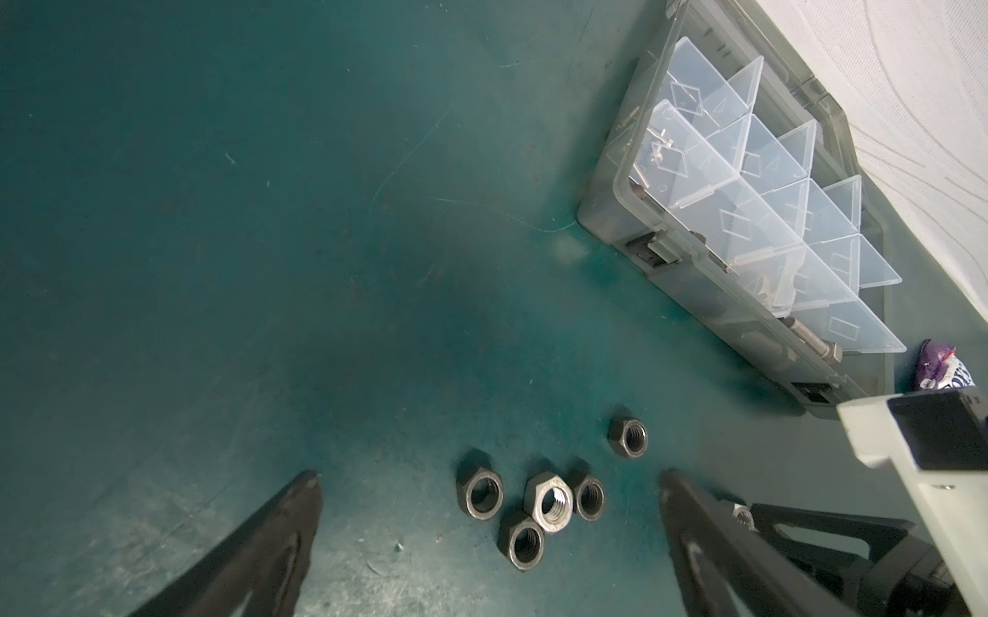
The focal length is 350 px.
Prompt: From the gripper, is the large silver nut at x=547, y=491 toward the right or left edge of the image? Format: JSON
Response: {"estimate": "right"}

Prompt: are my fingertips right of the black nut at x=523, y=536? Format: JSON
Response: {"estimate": false}

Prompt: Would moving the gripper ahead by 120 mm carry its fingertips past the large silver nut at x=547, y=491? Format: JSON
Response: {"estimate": true}

